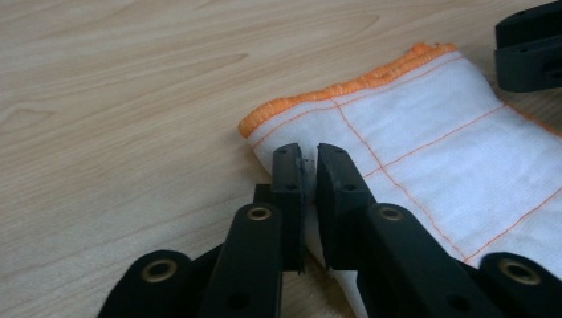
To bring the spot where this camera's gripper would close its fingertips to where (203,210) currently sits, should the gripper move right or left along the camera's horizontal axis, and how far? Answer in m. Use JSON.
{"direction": "left", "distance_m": 0.039}

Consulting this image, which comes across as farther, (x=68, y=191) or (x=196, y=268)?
(x=68, y=191)

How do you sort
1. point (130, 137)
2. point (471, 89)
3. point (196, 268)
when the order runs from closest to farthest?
point (196, 268) < point (130, 137) < point (471, 89)

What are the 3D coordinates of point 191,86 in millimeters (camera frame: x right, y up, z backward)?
(-43, 35, -138)

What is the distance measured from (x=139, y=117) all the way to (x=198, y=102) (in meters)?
0.03

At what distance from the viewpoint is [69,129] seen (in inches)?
4.63

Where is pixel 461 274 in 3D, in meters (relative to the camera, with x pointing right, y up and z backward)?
(0.032, -0.021, -0.051)

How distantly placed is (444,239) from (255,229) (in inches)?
2.70

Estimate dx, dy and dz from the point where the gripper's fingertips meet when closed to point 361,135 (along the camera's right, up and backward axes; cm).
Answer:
(2.3, 1.7, -0.5)

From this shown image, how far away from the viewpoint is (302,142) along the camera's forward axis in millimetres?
104

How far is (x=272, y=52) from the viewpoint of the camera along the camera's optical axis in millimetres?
158

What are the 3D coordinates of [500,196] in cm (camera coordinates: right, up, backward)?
(8.2, -1.4, -10.7)

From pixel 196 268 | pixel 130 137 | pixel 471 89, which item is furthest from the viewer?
pixel 471 89

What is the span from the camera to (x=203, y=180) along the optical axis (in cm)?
11.4

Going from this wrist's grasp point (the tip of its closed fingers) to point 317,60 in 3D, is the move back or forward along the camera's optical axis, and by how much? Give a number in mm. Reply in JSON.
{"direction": "forward", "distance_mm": 45}

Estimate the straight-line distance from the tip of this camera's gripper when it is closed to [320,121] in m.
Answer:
0.02

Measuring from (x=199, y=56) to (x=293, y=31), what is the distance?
58 mm

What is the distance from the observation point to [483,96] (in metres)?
0.15

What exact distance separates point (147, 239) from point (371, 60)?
14.6 cm

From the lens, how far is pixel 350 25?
0.18 meters

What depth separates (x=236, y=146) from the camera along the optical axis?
0.12 metres

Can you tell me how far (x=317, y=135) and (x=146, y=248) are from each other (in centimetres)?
7.2

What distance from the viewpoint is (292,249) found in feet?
0.25

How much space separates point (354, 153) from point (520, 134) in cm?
8.5

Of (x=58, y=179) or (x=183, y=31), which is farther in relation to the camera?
(x=183, y=31)

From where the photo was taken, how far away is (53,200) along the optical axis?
102mm

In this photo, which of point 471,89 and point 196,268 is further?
point 471,89
